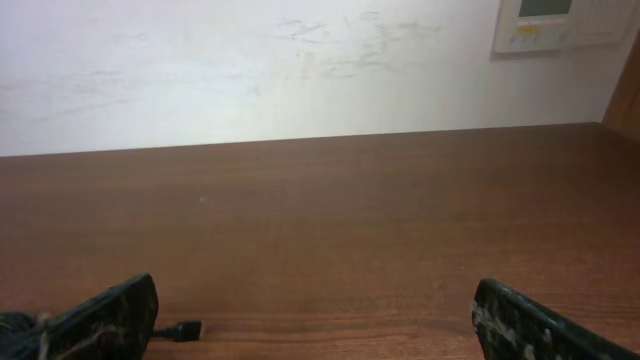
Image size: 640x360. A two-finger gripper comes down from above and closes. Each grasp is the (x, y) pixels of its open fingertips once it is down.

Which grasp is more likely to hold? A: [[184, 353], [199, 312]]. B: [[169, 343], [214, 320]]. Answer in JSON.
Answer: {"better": "A", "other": "slips"}

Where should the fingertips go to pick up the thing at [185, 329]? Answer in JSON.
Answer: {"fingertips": [[176, 350], [191, 315]]}

